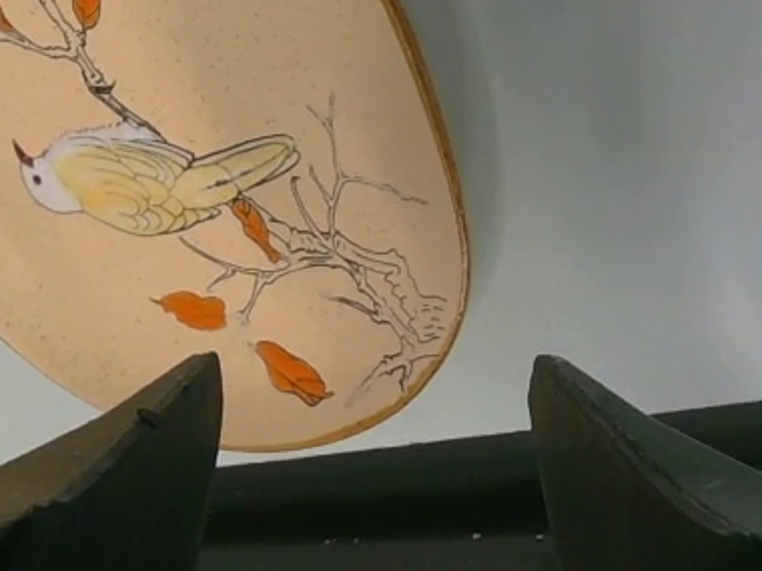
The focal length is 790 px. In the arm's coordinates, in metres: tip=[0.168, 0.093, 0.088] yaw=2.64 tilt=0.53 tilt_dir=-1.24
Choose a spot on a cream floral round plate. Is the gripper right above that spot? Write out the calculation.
Cream floral round plate: at (139, 95)
Going straight down, the gripper lands at: (468, 236)
Offset right in the picture ≈ -0.101 m
Offset up in the picture ≈ 0.022 m
Picture right, in the arm's axes = (cos(yaw), sin(yaw)) = (cos(2.64), sin(2.64)) = (-0.877, 0.481)
Picture up, in the arm's axes = (-sin(yaw), cos(yaw)) = (-0.481, -0.877)
Move = offset right × picture right + offset up × picture up = -0.101 × (-0.877, 0.481) + 0.022 × (-0.481, -0.877) = (0.078, -0.068) m
Goal = tip + move = (0.168, 0.093) + (0.078, -0.068) = (0.246, 0.025) m
Distance to move = √(0.078² + (-0.068)²) = 0.103 m
Lined up (within 0.02 m)? 0.103 ≥ 0.02, so no
